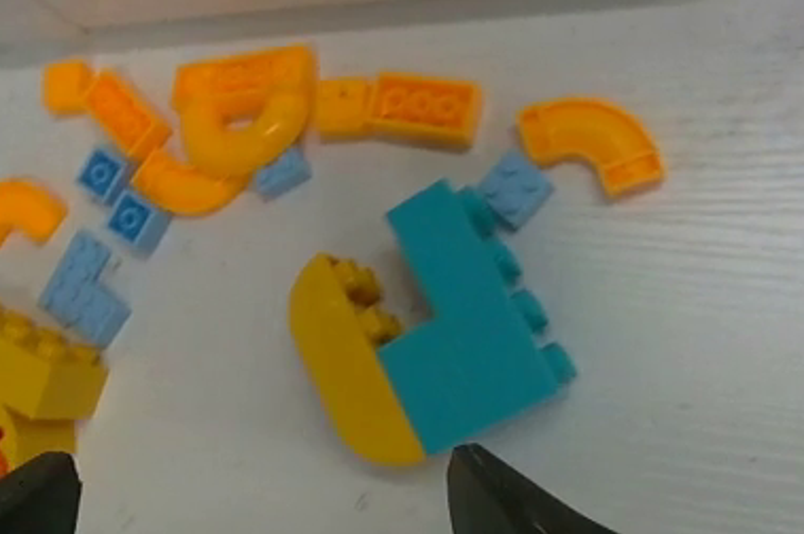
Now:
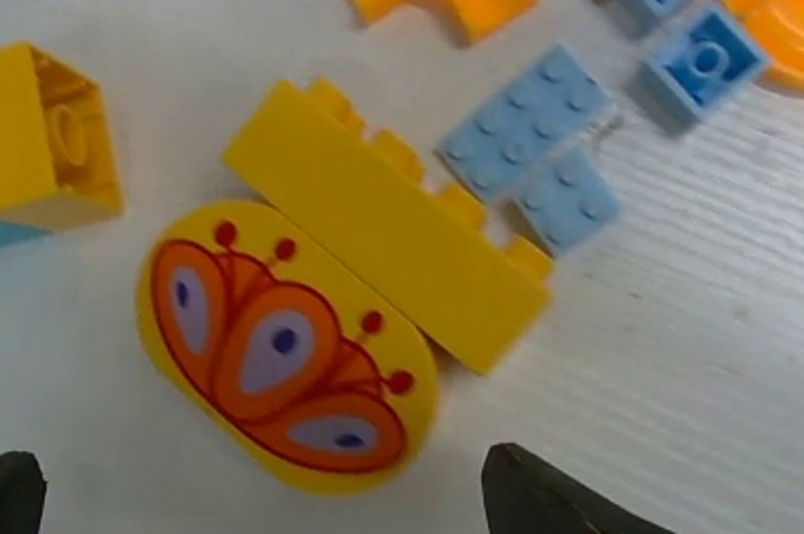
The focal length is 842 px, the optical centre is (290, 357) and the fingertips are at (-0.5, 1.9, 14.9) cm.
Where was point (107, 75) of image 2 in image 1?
out of view
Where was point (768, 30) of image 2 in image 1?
[157, 194]
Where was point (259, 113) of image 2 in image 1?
out of view
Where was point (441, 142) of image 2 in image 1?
[39, 298]
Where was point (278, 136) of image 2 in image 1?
out of view
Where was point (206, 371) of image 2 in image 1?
out of view
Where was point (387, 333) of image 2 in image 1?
out of view
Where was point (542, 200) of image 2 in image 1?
[91, 313]
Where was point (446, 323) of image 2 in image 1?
[12, 395]
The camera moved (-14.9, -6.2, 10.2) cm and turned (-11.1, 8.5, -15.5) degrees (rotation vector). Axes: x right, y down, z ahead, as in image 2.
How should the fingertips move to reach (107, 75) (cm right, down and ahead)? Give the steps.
Same point in image 1: out of view, so can't triangulate
Estimated depth ≈ 19.4 cm
Right of the camera = (x - centre x) · depth / focal length = (107 - 290) · 19.4 / 842 = -4.2 cm
Down from the camera = (y - centre y) · depth / focal length = (75 - 357) · 19.4 / 842 = -6.5 cm
From the fingertips = (right, down, depth) - fingertips = (-4.2, -6.5, 19.4) - (-0.5, 1.9, 14.9) = (-3.7, -8.4, 4.5) cm
Between the fingers? no
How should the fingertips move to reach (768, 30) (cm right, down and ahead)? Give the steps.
Same point in image 1: (157, 194)
Lens distortion: small
Without the rotation = (157, 194) rotated by (11.1, -8.5, 15.5) degrees = (91, -42)
Parallax in x = 91 - 768 = -677 px
Pixels from centre = 91 - 290 = -199 px
Depth = (focal length · move right - pixels from centre · move ahead) / parallax = (842 · (-14.9) - (-199) · 10.2) / (-677) = (-12545.8 - (-2029.8)) / (-677) = -10516 / (-677) = 15.5 cm
Right of the camera = (x - centre x) · depth / focal length = (768 - 290) · 15.5 / 842 = 8.8 cm
Down from the camera = (y - centre y) · depth / focal length = (30 - 357) · 15.5 / 842 = -6.0 cm
From the fingertips = (right, down, depth) - fingertips = (8.8, -6.0, 15.5) - (-0.5, 1.9, 14.9) = (9.3, -7.9, 0.6) cm
Between the fingers? no
